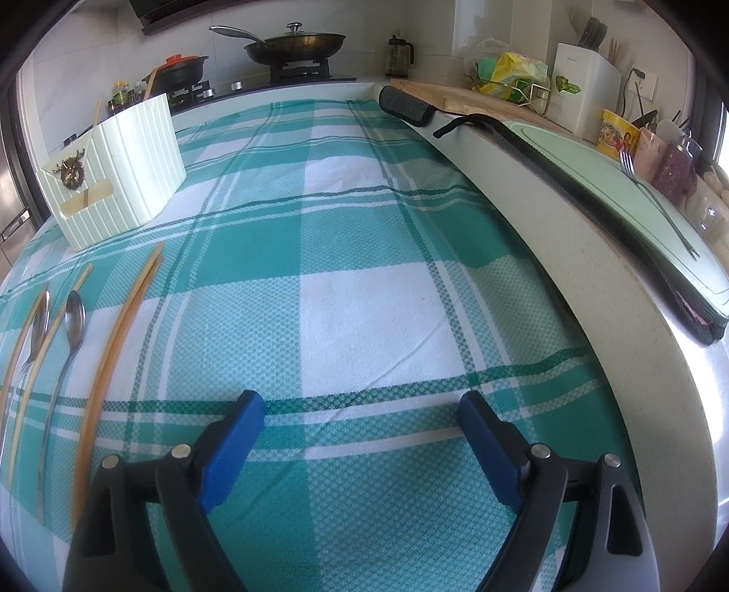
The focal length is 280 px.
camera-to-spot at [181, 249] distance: 7.2 inches.
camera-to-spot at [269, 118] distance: 17.7 inches.
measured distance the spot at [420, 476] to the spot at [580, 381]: 3.9 inches.
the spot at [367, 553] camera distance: 3.0 inches.
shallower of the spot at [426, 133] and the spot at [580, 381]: The spot at [580, 381].
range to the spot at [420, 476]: 3.7 inches.
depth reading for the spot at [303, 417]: 4.3 inches.
